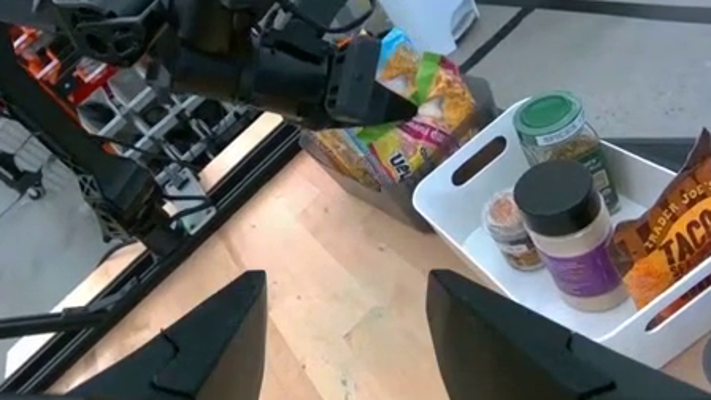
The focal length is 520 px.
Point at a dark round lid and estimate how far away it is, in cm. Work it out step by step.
Location: (556, 196)
Edge pixels: (544, 163), (569, 232)
Apparent size = √((569 - 544)² + (232 - 163)²) = 73 px
Real size ≈ 4.6 cm
Distance = focal length · real size / apparent size = 520 · 4.6 / 73 = 32.8 cm
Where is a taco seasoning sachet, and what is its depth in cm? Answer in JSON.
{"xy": [665, 240], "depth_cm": 27.0}
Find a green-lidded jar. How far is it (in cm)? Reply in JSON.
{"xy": [556, 132], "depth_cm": 34.1}
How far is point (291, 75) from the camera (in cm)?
38.4
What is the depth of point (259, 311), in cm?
9.2
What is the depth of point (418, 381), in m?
0.405
